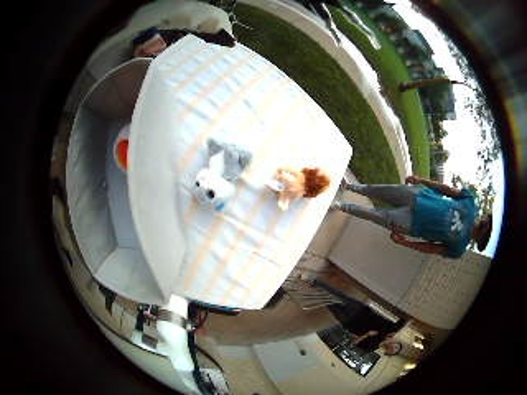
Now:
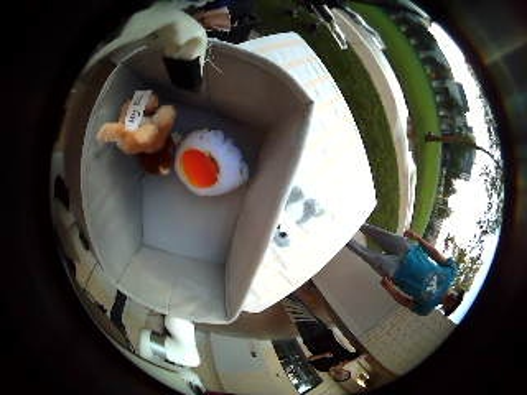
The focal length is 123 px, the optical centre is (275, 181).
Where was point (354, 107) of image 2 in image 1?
[312, 76]
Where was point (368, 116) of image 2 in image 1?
[330, 81]
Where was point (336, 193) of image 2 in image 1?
[283, 143]
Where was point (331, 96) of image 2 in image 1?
[242, 57]
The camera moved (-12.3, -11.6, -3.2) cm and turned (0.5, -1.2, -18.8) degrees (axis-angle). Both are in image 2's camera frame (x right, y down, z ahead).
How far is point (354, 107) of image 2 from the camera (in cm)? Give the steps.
In image 1: (312, 76)
Lens distortion: too large to triangulate
Estimated depth ~ 117.6 cm
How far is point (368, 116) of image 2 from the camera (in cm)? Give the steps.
In image 1: (330, 81)
Lens distortion: too large to triangulate
Estimated depth ~ 127.2 cm
